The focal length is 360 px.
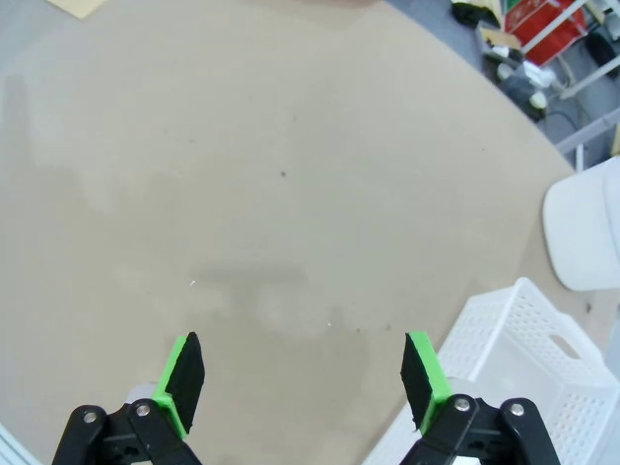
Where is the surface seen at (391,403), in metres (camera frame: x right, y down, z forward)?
(0.070, 0.144, 0.273)

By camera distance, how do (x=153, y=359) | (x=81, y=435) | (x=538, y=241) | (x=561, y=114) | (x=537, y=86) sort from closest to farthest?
(x=81, y=435) → (x=153, y=359) → (x=538, y=241) → (x=537, y=86) → (x=561, y=114)

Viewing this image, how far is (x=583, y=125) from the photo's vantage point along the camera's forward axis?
168.1 centimetres

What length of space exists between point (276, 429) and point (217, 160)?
0.22 m

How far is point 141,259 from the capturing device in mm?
256

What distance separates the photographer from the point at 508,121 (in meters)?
0.36

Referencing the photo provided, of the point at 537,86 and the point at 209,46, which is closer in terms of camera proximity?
the point at 209,46

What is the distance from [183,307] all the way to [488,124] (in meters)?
0.35

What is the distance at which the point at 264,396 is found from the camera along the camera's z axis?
0.26m

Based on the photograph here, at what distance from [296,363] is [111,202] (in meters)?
0.20

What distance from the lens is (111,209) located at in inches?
10.13

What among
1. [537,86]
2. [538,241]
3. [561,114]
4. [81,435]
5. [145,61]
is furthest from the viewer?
[561,114]

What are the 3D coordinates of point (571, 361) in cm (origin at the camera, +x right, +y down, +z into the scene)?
(25.9, 12.5, 26.9)

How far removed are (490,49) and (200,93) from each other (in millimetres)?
1809

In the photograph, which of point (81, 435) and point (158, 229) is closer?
point (81, 435)

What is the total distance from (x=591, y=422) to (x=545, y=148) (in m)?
0.32

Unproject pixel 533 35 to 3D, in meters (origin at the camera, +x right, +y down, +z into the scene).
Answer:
(1.247, -1.109, 1.499)

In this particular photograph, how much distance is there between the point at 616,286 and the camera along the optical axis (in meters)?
0.27

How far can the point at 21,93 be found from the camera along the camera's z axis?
253mm

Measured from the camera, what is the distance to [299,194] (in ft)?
0.95

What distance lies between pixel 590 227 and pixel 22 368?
1.745 feet

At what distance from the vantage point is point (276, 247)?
27.9 cm
